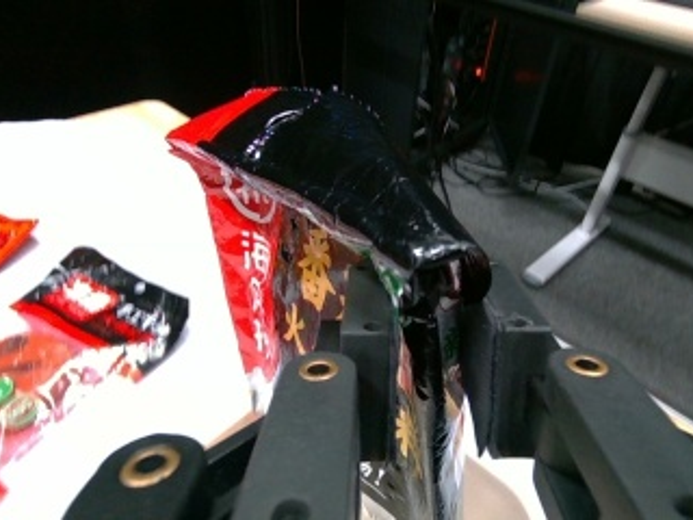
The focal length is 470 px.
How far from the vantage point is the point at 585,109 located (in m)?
1.729

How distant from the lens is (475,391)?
0.269 ft

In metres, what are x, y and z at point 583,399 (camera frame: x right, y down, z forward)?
(0.031, 0.018, 0.059)

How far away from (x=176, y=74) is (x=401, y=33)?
0.682 m

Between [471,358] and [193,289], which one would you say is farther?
[193,289]

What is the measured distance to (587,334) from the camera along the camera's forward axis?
4.131 ft

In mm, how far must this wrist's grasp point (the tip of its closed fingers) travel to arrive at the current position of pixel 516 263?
1457

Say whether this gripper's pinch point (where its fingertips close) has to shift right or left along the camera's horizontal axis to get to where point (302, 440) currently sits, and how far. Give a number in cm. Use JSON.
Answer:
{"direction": "left", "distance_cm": 2.3}

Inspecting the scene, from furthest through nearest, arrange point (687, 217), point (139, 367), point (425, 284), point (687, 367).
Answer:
point (687, 217) > point (687, 367) > point (139, 367) > point (425, 284)

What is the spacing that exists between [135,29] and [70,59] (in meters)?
0.178

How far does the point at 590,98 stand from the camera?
1.698 m

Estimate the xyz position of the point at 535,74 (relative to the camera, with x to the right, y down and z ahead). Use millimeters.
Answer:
(588, -574, 1411)

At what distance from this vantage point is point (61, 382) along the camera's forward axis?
0.291 m

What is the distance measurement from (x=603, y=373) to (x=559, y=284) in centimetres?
147.8

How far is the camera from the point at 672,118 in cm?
143.7

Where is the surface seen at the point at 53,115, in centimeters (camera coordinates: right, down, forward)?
(-72.3, -35.7, 122.1)

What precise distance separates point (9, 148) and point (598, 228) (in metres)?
1.628

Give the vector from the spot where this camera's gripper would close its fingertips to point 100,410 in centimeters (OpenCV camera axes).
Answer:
(-16.5, 8.4, 18.3)

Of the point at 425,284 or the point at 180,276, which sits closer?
the point at 425,284

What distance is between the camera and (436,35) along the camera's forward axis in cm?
160.3

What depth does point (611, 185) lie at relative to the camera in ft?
4.646

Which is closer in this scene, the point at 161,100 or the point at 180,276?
the point at 180,276

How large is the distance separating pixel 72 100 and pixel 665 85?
1637 mm

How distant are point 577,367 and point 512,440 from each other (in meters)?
0.019

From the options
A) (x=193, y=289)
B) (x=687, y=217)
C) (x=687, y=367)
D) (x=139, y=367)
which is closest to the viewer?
(x=139, y=367)

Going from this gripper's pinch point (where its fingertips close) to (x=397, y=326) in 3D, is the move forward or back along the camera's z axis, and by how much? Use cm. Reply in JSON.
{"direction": "back", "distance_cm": 3.1}

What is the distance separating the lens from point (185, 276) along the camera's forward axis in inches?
15.23
